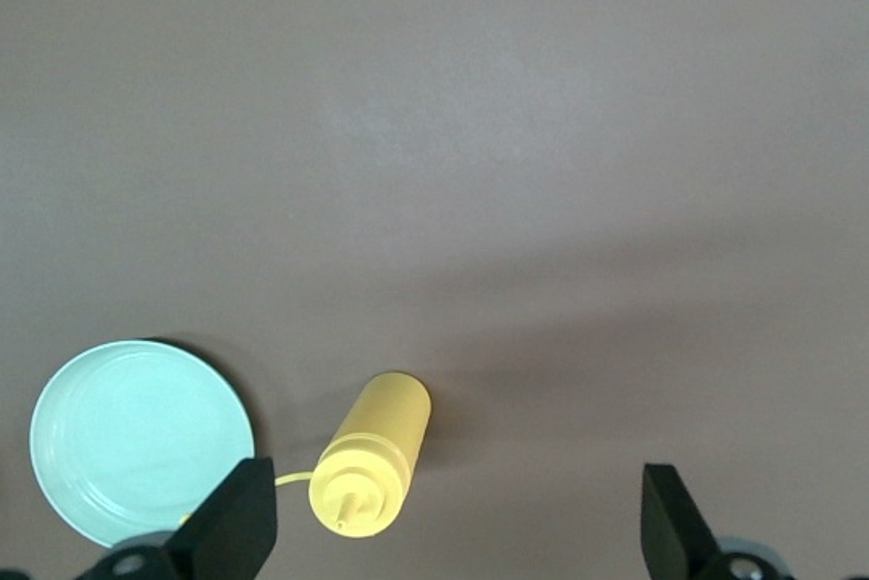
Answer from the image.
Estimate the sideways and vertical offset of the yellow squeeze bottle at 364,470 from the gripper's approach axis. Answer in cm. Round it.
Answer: left by 8, down by 11
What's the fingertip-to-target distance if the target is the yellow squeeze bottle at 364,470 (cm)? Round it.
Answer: 27
